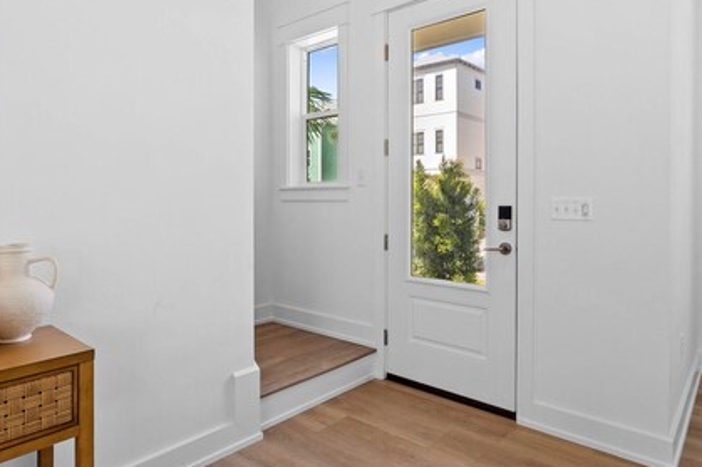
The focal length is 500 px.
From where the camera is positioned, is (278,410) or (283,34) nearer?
(278,410)

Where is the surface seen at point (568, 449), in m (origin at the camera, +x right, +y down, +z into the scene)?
(1.00, 0.98, 2.28)

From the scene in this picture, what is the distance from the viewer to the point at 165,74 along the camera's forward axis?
6.62 feet

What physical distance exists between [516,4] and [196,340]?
222 cm

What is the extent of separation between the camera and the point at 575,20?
87.4 inches

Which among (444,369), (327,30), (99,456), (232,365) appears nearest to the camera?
(99,456)

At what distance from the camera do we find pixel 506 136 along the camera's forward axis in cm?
251

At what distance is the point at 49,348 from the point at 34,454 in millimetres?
554

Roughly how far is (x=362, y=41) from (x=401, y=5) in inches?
14.0

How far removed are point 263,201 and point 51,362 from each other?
2603 millimetres

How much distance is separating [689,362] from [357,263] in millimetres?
2039

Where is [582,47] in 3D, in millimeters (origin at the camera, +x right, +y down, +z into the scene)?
(1086, -872, 2209)

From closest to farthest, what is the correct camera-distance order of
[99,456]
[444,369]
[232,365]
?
[99,456], [232,365], [444,369]

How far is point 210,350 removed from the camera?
2.25 metres

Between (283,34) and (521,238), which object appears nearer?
(521,238)

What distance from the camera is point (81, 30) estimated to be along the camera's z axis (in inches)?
70.4

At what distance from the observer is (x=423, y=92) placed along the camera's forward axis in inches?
112

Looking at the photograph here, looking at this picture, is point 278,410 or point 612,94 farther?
point 278,410

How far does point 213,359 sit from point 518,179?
5.51ft

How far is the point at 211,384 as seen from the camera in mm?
2266

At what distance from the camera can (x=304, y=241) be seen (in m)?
3.66

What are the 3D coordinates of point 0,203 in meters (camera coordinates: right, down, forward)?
(-1.10, -0.10, 1.65)

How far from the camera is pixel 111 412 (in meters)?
1.96
